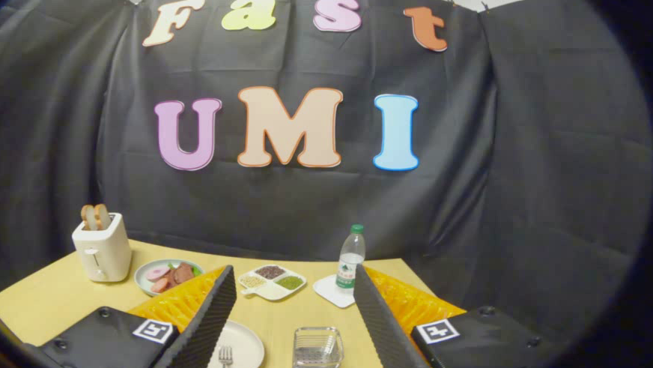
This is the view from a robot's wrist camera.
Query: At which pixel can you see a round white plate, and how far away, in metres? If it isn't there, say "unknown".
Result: (243, 348), 0.35 m
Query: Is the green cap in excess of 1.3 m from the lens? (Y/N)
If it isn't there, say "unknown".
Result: N.
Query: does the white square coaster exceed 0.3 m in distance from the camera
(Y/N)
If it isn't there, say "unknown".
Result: Y.
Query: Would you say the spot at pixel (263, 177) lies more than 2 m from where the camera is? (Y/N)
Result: N.
